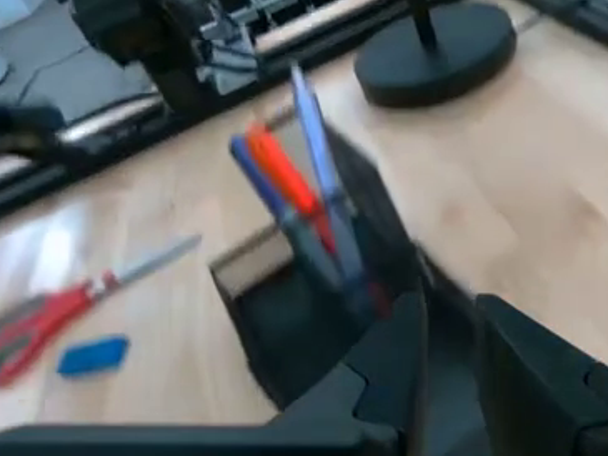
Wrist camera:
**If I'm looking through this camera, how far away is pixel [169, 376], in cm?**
Close to 36.1 centimeters.

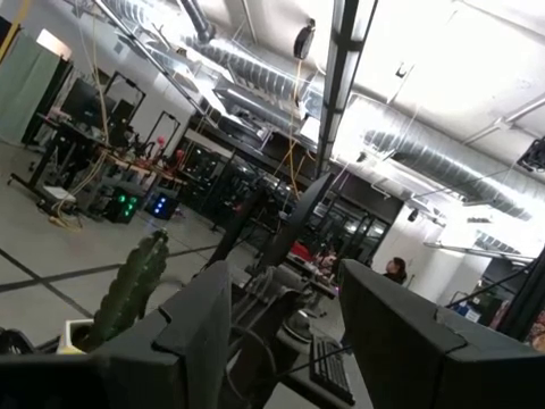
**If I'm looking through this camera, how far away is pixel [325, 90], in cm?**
Close to 315.4 centimeters.

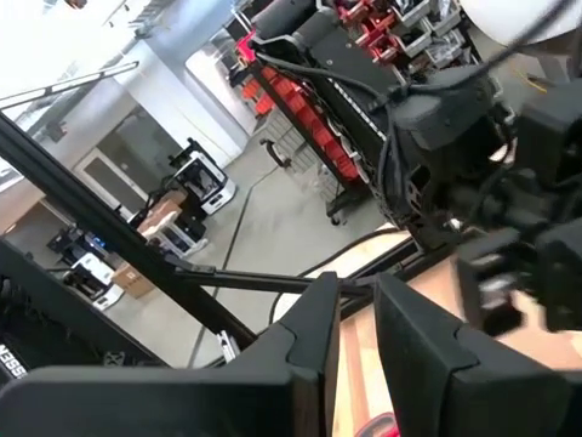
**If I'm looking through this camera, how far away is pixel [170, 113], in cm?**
Close to 533.4 centimeters.

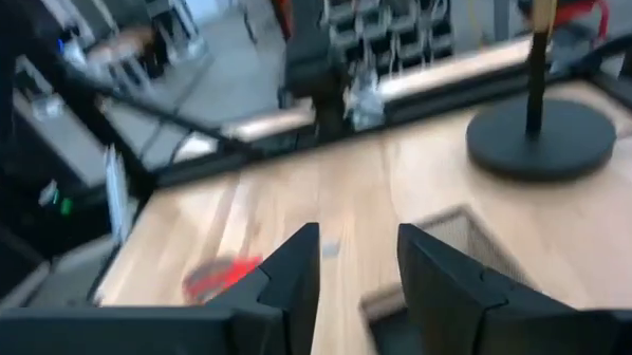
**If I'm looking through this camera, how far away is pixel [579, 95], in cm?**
Close to 44.9 centimeters.

